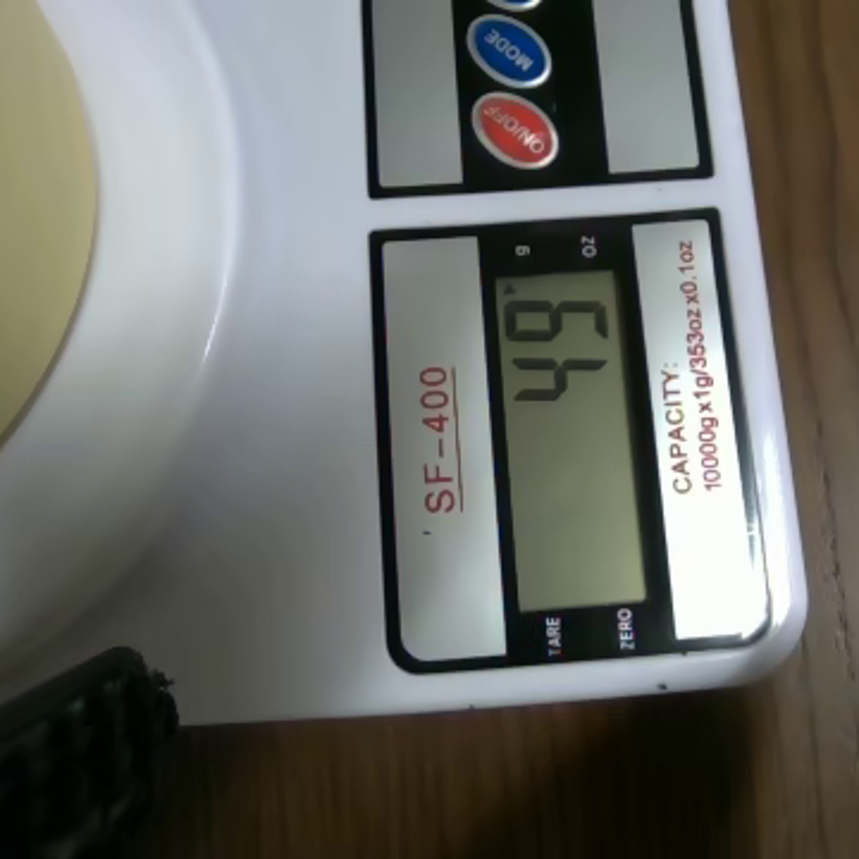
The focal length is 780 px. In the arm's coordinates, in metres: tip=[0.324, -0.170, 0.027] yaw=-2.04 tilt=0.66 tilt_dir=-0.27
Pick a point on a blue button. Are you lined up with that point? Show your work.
Blue button: at (509, 48)
Going straight down, the gripper lands at: (545, 687)
Offset right in the image ≈ -0.007 m
Offset up in the image ≈ 0.103 m
Image right, in the arm's axes = (cos(yaw), sin(yaw)) = (cos(-2.04), sin(-2.04)) = (-0.452, -0.892)
Image up, in the arm's axes = (-sin(yaw), cos(yaw)) = (0.892, -0.452)
Move = offset right · image right + offset up · image up = -0.007 · (-0.452, -0.892) + 0.103 · (0.892, -0.452) = (0.095, -0.040) m
Target = tip + move = (0.324, -0.170) + (0.095, -0.040) = (0.419, -0.210) m
Length of the move = √(0.095² + (-0.040)²) = 0.103 m
Lined up (within 0.02 m)? 0.103 ≥ 0.02, so no
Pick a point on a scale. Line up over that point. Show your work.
Scale: at (385, 478)
Going straight down, the gripper lands at: (545, 687)
Offset right in the image ≈ -0.024 m
Offset up in the image ≈ 0.029 m
Image right, in the arm's axes = (cos(yaw), sin(yaw)) = (cos(-2.04), sin(-2.04)) = (-0.452, -0.892)
Image up, in the arm's axes = (-sin(yaw), cos(yaw)) = (0.892, -0.452)
Move = offset right · image right + offset up · image up = -0.024 · (-0.452, -0.892) + 0.029 · (0.892, -0.452) = (0.037, 0.008) m
Target = tip + move = (0.324, -0.170) + (0.037, 0.008) = (0.361, -0.162) m
Length of the move = √(0.037² + 0.008²) = 0.038 m
Already lined up (within 0.02 m)? 0.038 ≥ 0.02, so no
